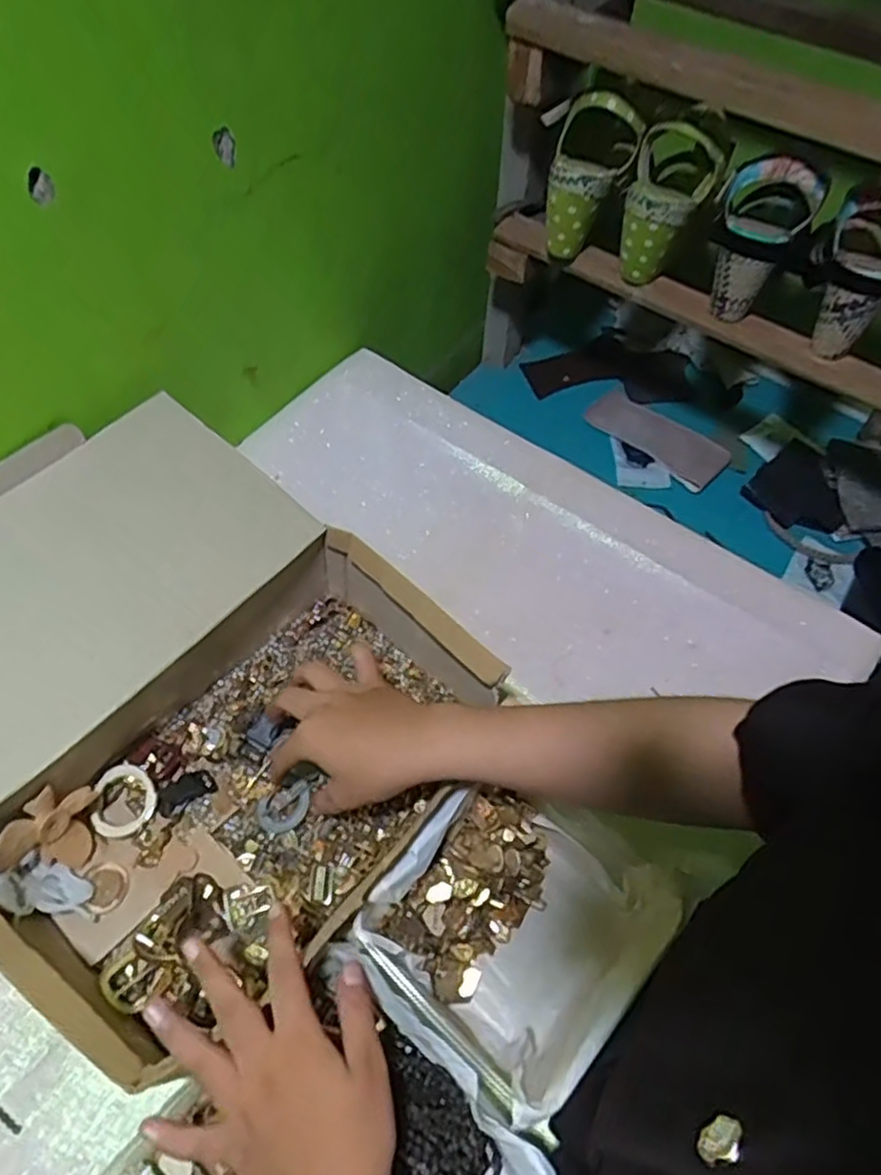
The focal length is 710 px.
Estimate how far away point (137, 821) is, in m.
0.52
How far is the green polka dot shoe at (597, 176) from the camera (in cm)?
70.1
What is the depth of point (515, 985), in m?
0.45
